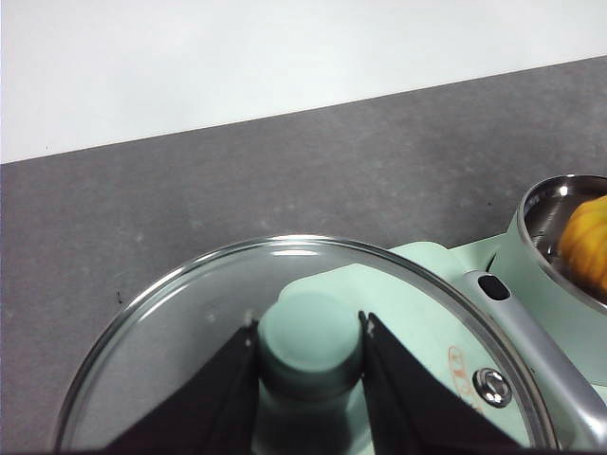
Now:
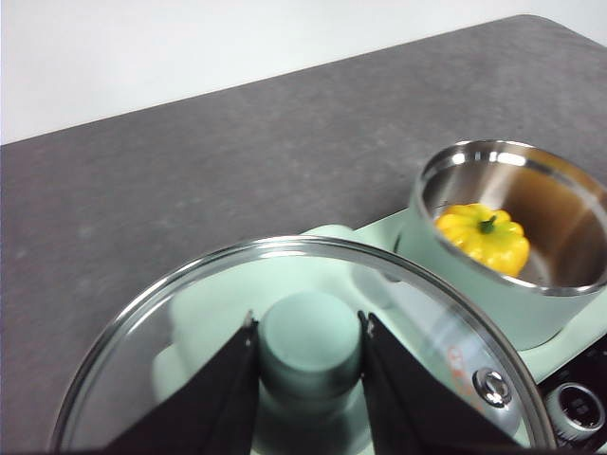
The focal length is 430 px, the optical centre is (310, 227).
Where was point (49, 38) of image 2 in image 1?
[180, 52]
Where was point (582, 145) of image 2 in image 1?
out of view
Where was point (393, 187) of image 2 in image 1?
[480, 213]
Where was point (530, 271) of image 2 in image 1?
out of view
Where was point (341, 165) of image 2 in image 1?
[429, 187]
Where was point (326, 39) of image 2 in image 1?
[420, 67]
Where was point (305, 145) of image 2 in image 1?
[394, 166]
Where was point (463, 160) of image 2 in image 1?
[568, 192]
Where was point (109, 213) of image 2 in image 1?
[214, 211]
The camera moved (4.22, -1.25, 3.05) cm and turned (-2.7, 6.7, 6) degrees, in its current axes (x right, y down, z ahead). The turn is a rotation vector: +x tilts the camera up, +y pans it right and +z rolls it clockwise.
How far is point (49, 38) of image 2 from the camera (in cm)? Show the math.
In image 1: (180, 52)
Lens distortion: small
Corrected for the turn = (180, 52) rotated by (2.7, -6.7, -6) degrees = (99, 37)
Parallax in x = 99 - 49 = 50 px
Pixels from centre = 99 - 310 = -211 px
Depth = (focal length * move right - pixels from centre * move ahead) / parallax = (430 * 4.22 - (-211) * 3.05) / 50 = (1814.6 - (-643.55)) / 50 = 2458.15 / 50 = 49.2 cm
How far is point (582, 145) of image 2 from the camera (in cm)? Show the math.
In image 1: out of view, so can't triangulate
Depth: about 61.9 cm
